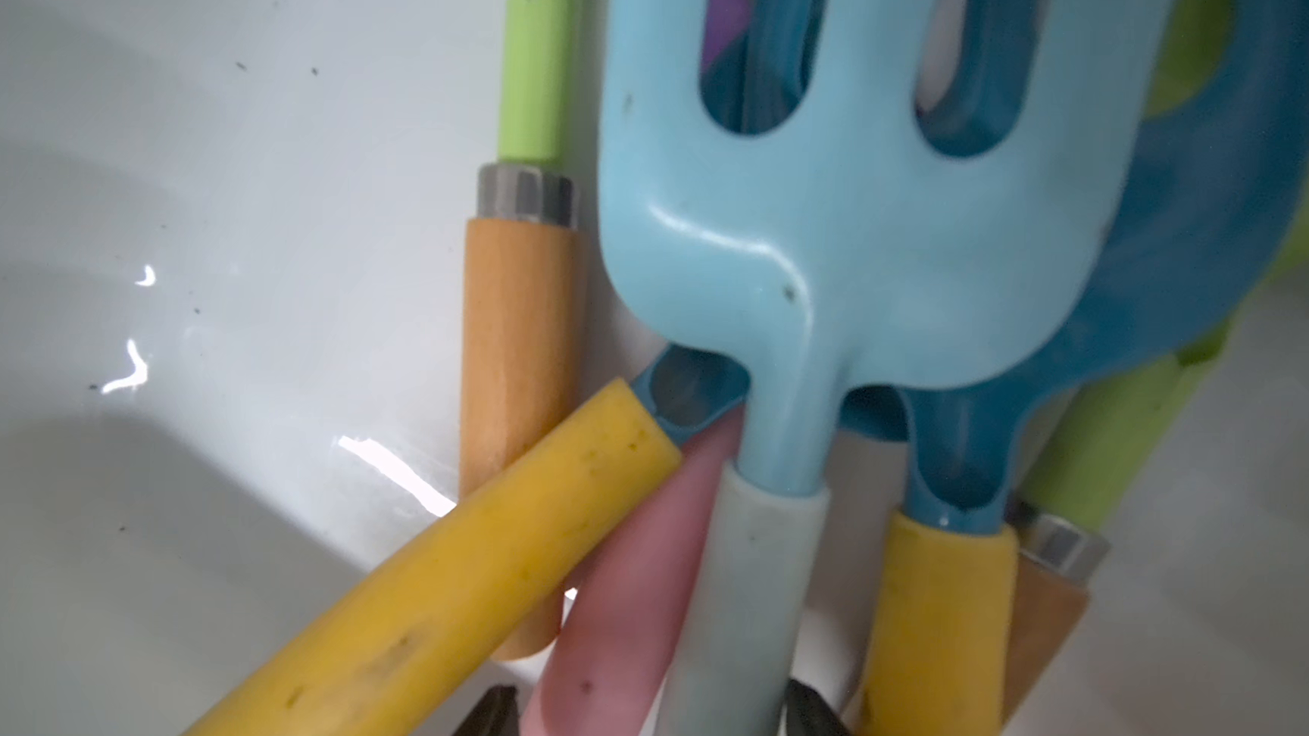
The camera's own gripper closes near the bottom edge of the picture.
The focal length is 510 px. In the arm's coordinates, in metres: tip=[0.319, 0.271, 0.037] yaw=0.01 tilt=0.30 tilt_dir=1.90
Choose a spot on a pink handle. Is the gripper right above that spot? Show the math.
Pink handle: pixel (584, 717)
Going straight down, the gripper lands at: (651, 694)
Offset right in the picture: about -0.013 m
Offset up in the picture: about -0.005 m
Picture right, in the arm's axes = (cos(yaw), sin(yaw)) = (cos(0.01), sin(0.01)) = (1.000, 0.010)
Picture up, in the arm's axes = (-sin(yaw), cos(yaw)) = (-0.010, 1.000)
Move = offset right * picture right + offset up * picture up = -0.013 * (1.000, 0.010) + (-0.005) * (-0.010, 1.000) = (-0.013, -0.005) m
New position = tip + move = (0.319, 0.271) + (-0.013, -0.005) = (0.306, 0.266) m
Length of the move = sqrt((-0.013)^2 + (-0.005)^2) = 0.014 m
Lined up (within 0.02 m)? 0.014 < 0.02, so yes
